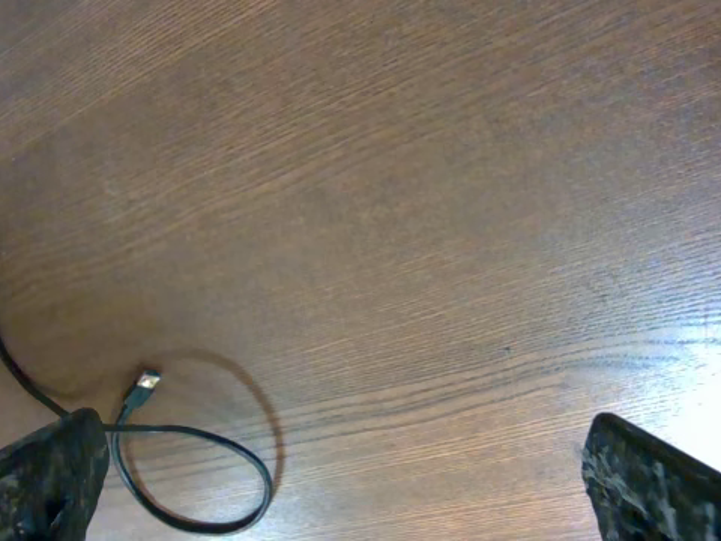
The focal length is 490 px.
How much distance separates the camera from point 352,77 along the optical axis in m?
0.279

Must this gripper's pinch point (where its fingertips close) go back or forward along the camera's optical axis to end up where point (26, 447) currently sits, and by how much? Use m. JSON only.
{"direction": "back", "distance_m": 0.022}

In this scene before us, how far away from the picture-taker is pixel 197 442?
36.6cm

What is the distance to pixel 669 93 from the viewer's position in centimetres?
25.1

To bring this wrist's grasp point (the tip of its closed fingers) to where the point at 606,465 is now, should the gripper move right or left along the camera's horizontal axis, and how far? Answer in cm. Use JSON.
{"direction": "right", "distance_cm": 4.8}

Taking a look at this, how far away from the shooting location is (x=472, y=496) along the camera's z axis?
33.0 centimetres

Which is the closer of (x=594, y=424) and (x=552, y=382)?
(x=594, y=424)

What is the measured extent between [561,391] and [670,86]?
178 mm

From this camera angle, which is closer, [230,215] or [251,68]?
[251,68]

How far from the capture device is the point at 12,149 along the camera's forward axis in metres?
0.336

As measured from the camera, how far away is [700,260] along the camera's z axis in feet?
0.877

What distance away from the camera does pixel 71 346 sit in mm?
368

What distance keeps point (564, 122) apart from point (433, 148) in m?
0.070

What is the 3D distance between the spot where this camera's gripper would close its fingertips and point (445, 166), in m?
0.215

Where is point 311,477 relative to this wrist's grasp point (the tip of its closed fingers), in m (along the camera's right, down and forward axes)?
(-0.032, 0.115, 0.257)

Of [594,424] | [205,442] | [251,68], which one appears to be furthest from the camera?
[205,442]

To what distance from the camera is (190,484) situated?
0.377 m

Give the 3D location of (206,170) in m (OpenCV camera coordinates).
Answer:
(-0.099, -0.064, 0.310)

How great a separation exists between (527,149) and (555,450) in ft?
0.612

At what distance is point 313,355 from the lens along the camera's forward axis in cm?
32.8

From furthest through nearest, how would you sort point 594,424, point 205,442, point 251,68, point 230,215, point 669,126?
1. point 205,442
2. point 230,215
3. point 251,68
4. point 669,126
5. point 594,424

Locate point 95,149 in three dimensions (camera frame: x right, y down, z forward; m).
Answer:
(-0.180, -0.082, 0.323)

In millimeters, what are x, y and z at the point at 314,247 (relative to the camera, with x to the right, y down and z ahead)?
(-29, -15, 308)

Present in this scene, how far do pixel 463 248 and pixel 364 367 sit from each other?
0.333 ft

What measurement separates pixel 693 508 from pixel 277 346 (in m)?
0.283

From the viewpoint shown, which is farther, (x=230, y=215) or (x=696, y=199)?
(x=230, y=215)

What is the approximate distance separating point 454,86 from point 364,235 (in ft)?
0.324
